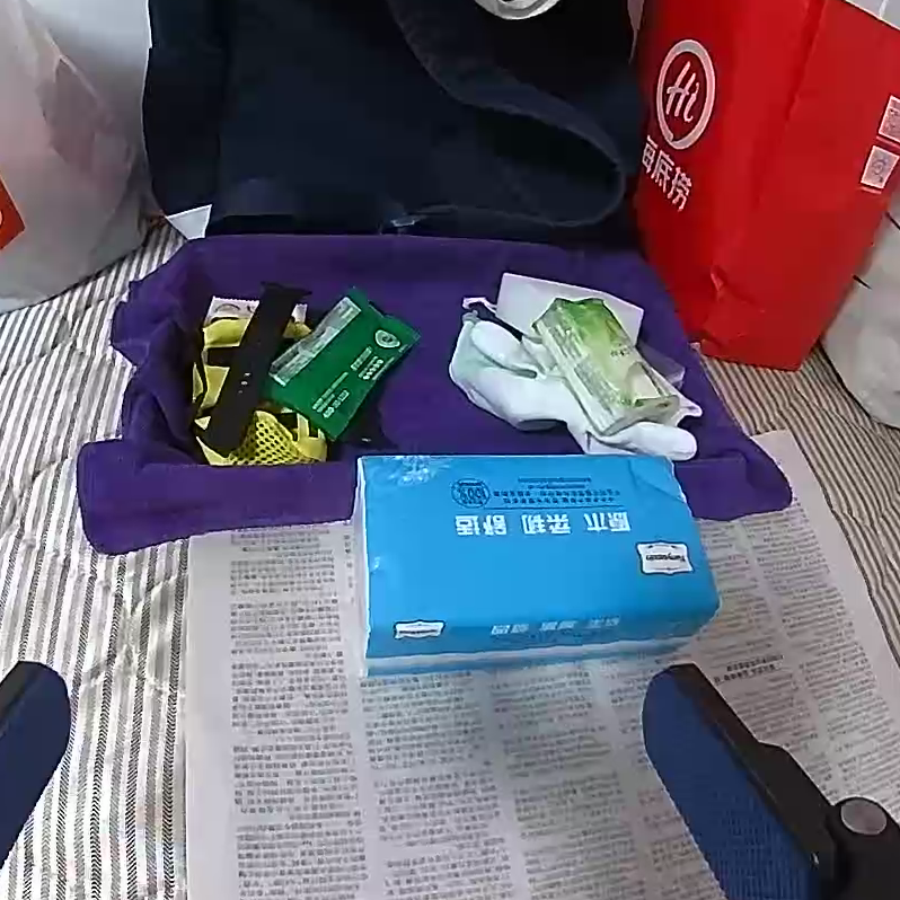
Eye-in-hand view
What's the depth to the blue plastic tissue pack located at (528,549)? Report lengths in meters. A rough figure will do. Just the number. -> 0.28
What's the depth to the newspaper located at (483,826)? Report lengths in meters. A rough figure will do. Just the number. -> 0.26
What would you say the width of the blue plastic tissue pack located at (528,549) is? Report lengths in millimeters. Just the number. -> 93
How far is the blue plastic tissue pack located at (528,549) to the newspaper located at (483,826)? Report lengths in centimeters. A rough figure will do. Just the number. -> 12
